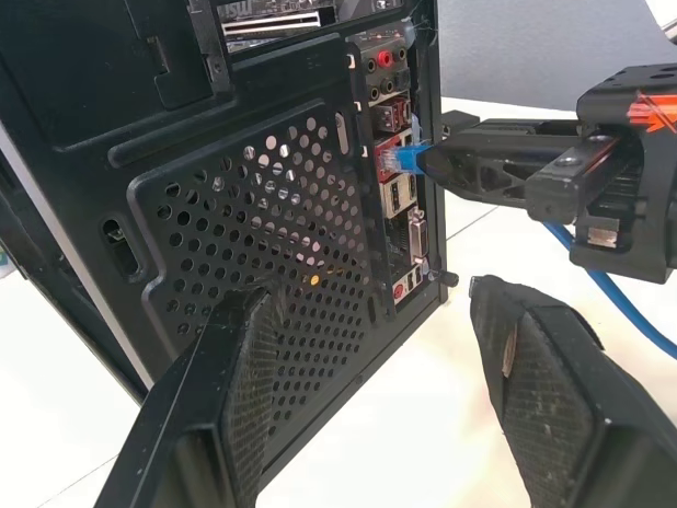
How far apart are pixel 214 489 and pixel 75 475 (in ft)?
0.770

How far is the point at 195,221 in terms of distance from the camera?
0.147 meters

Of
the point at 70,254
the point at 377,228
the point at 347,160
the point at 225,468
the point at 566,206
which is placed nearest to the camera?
the point at 225,468

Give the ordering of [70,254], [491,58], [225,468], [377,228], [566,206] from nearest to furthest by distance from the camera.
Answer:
[225,468] < [566,206] < [70,254] < [377,228] < [491,58]

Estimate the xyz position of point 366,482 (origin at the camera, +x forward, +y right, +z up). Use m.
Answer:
(0.209, 0.014, -0.112)

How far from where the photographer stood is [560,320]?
0.073m

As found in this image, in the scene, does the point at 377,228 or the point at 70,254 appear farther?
the point at 377,228

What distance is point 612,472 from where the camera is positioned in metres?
0.060

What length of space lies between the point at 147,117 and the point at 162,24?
0.087 feet

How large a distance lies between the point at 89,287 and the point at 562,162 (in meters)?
0.142

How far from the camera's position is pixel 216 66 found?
0.447 ft

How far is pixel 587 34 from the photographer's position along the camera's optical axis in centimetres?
60.6

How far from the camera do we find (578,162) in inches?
4.21

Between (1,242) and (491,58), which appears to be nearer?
(1,242)

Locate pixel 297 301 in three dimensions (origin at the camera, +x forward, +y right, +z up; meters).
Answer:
(0.197, -0.019, -0.022)

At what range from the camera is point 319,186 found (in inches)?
7.33

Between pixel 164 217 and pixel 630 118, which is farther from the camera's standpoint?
pixel 164 217

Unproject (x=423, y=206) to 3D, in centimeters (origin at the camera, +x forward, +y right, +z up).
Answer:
(25.8, 5.1, 2.8)

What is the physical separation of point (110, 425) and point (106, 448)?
0.017 meters

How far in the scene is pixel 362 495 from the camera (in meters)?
0.204

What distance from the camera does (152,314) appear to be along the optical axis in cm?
14.5

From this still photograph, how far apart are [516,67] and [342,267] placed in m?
0.650

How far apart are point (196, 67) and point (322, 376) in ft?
0.519
